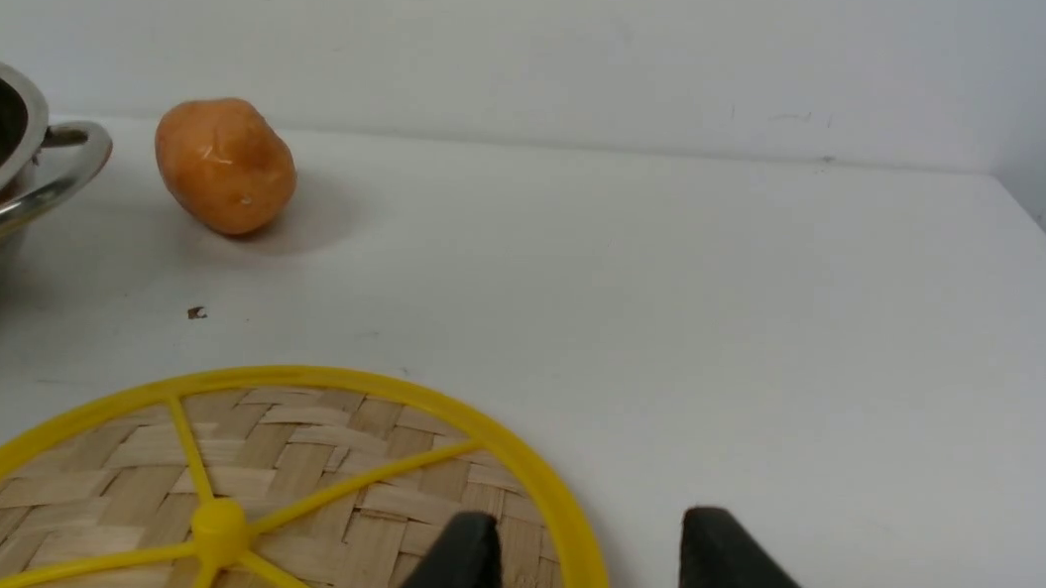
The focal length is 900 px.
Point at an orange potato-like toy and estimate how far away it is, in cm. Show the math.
Position in the image: (224, 167)
Opposite edges: (175, 106), (273, 222)
Span in pixels = √((273 - 175)² + (222 - 106)²) = 152 px
Actual span ≈ 7.0 cm
Depth = focal length · actual span / span in pixels = 900 · 7.0 / 152 = 41.4 cm
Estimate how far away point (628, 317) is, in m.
0.42
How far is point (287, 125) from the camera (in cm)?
56.9
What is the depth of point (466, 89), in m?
0.55
